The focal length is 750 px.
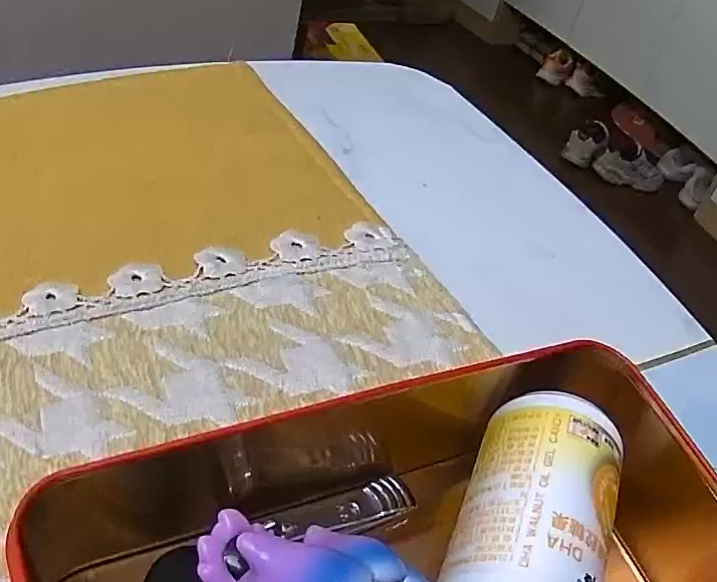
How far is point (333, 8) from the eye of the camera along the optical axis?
7.930 feet

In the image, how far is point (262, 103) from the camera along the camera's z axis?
0.40 metres

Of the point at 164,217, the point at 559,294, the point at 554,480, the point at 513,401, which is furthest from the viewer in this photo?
the point at 559,294

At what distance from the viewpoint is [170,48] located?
113.1 cm

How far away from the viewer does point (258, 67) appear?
0.44 m

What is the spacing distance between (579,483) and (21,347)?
0.19 metres

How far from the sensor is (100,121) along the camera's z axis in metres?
0.36

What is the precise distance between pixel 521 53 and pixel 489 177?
2.33m

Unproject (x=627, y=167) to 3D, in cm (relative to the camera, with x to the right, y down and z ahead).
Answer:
(72.5, -35.7, 194.7)

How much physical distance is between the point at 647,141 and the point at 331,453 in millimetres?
2137

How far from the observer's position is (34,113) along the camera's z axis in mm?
360

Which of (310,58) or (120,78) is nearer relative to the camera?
(120,78)

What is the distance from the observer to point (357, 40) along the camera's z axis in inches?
59.52

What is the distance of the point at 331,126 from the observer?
0.40m

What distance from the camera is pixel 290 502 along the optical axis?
0.21 meters

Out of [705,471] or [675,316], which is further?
[675,316]

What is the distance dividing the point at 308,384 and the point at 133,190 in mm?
130

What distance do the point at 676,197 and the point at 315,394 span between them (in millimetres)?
2001

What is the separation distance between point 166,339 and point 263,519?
87mm

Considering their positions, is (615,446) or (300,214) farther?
(300,214)

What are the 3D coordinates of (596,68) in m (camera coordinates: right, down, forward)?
(0.759, -0.738, 2.274)

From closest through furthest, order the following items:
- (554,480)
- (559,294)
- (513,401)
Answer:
(554,480)
(513,401)
(559,294)

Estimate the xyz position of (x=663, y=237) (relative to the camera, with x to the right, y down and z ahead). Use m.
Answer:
(0.780, -0.161, 1.830)
